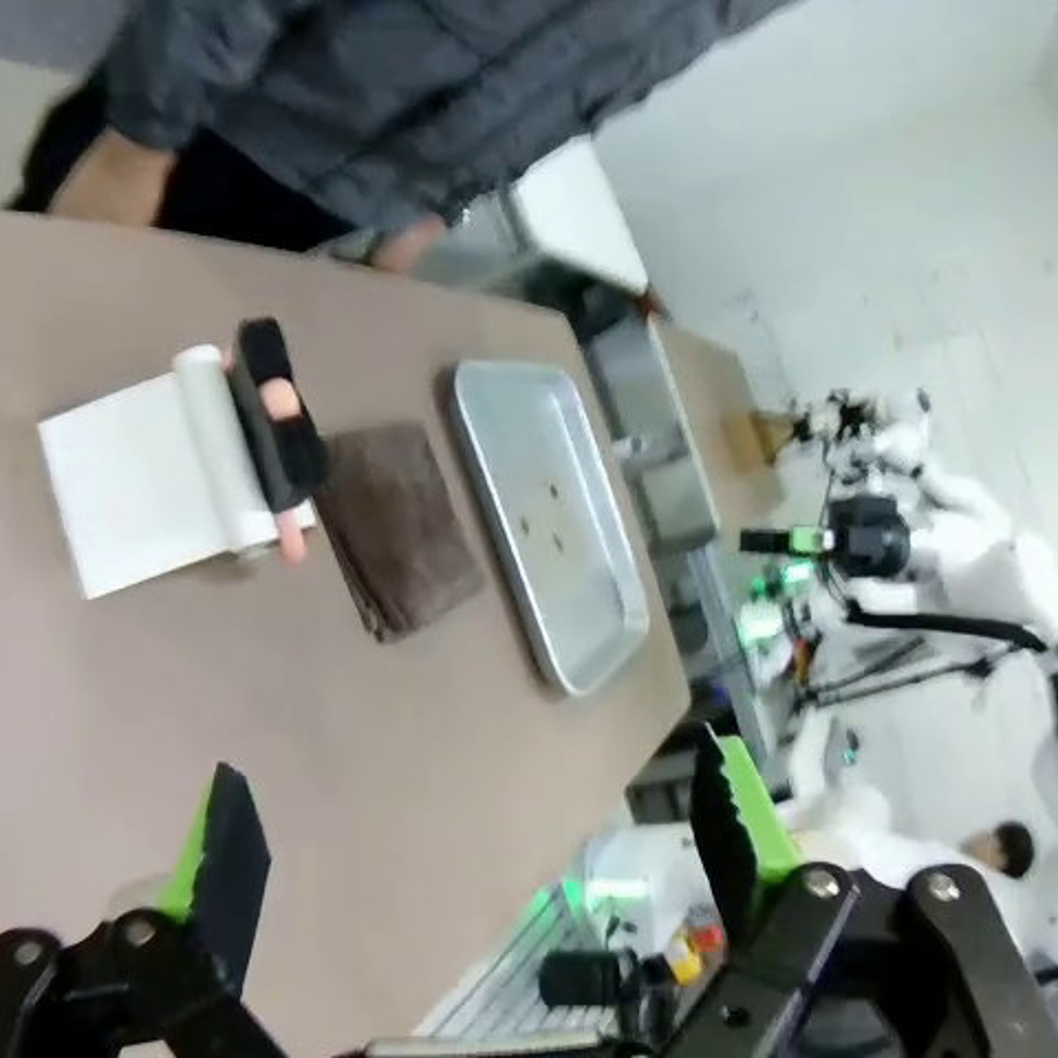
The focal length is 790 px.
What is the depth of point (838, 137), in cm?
353.5
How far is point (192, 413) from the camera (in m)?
0.391
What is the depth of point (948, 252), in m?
3.325
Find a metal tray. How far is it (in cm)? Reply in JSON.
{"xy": [525, 428], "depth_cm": 92.5}
